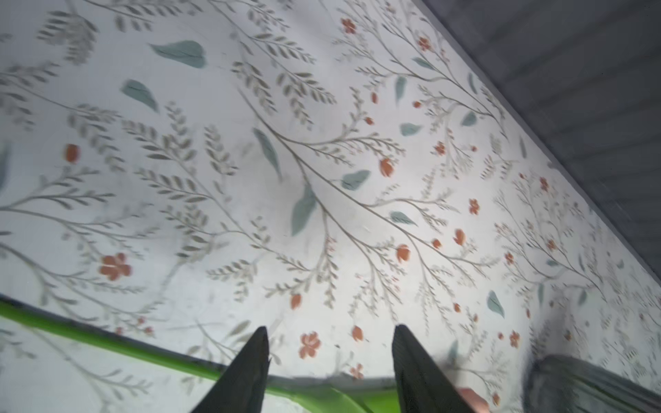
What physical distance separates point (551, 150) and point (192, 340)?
50.8 centimetres

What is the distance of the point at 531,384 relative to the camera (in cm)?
24.4

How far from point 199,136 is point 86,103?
0.059 m

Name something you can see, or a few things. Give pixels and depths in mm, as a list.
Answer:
- green stem [118, 343]: 127 mm

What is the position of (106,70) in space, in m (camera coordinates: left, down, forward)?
(0.136, -0.077, 0.140)

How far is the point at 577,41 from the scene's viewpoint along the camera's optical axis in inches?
9.97

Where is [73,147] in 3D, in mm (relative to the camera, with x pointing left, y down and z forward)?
(144, -31, 130)

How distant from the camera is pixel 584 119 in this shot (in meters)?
0.309

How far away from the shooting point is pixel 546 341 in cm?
27.2

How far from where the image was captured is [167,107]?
0.150m

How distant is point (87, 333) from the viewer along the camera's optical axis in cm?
12.3

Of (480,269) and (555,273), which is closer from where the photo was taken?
(480,269)

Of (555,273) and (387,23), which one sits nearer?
(387,23)

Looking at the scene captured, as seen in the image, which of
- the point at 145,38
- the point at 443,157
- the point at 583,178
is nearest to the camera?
the point at 145,38

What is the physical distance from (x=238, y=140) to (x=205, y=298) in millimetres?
100

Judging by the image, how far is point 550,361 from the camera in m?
0.247

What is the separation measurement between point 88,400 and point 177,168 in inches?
4.84

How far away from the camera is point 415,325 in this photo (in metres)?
0.204
